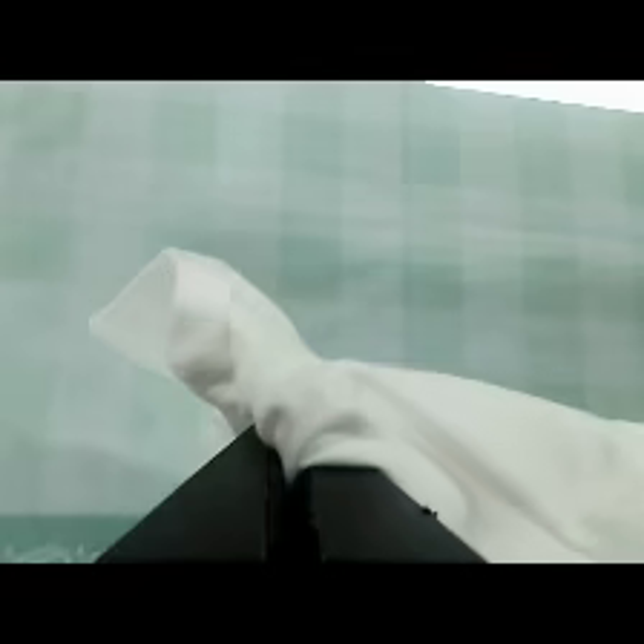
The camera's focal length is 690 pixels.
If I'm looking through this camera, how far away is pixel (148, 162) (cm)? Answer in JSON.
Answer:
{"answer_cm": 40.6}
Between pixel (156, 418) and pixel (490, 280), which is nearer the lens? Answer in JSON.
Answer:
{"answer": "pixel (156, 418)"}
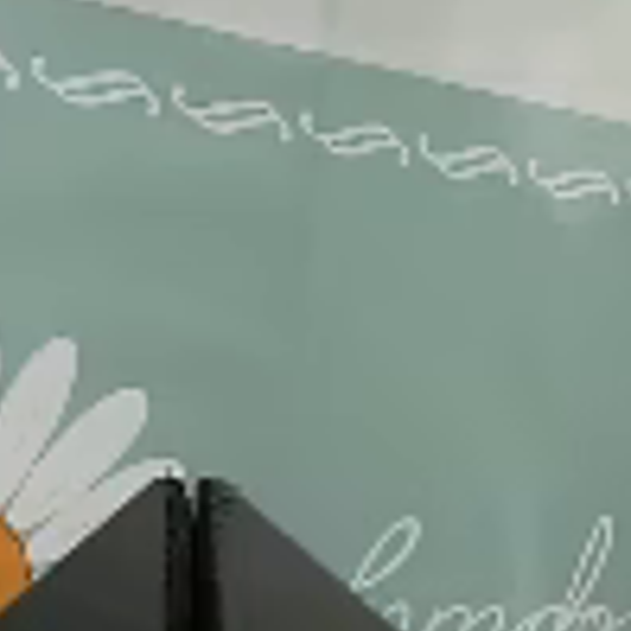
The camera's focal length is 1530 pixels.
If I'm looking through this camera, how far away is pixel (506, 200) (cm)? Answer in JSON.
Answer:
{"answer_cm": 40.1}
